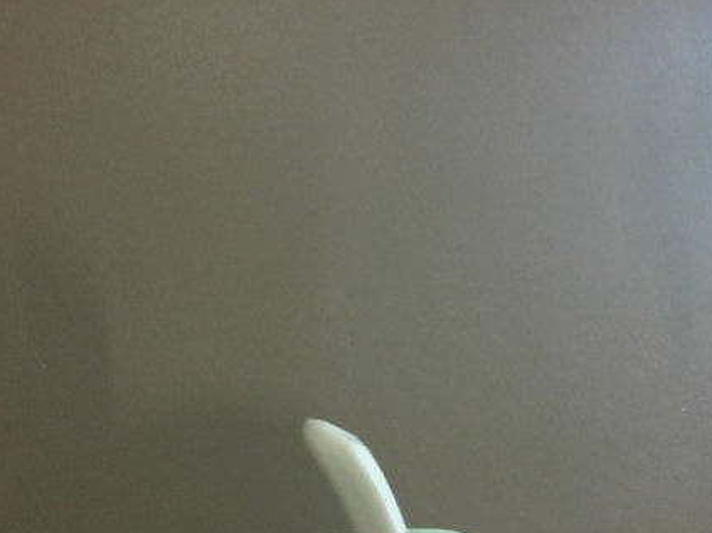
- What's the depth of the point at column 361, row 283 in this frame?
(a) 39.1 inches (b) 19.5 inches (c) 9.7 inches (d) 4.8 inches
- c
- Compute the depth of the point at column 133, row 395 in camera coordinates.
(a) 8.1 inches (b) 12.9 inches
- a
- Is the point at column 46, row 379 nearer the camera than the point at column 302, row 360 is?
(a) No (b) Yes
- b
